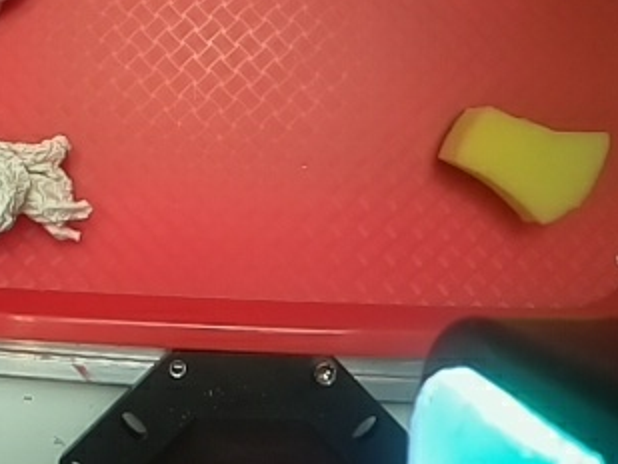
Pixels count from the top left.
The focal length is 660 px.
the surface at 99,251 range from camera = 27.5 cm
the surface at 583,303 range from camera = 31.8 cm
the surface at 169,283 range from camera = 28.1 cm
